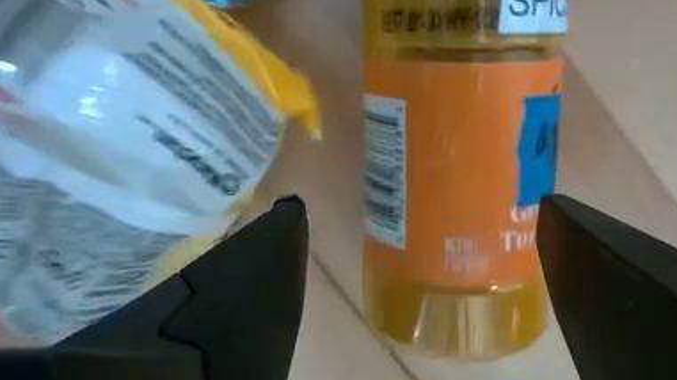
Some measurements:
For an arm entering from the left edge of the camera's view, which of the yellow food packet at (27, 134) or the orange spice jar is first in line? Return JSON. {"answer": "the yellow food packet"}
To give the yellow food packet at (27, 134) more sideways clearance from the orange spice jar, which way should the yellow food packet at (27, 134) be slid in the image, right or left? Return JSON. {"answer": "left"}
